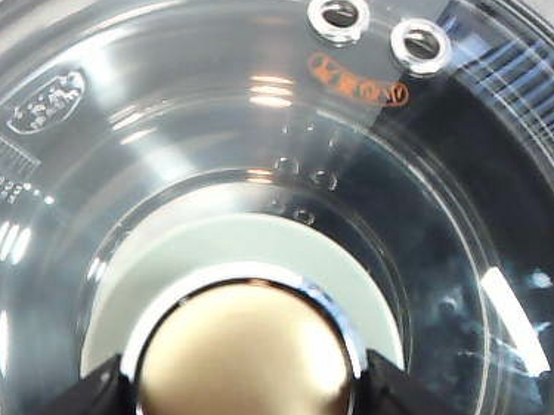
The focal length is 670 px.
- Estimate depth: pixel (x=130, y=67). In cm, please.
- 16.6 cm
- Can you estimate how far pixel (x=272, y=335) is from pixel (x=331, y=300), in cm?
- 1.2 cm
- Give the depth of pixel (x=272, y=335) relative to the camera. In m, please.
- 0.113 m
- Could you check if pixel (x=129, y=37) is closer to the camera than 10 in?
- yes
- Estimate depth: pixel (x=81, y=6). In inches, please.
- 6.3 in
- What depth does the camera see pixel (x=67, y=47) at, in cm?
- 16.0 cm
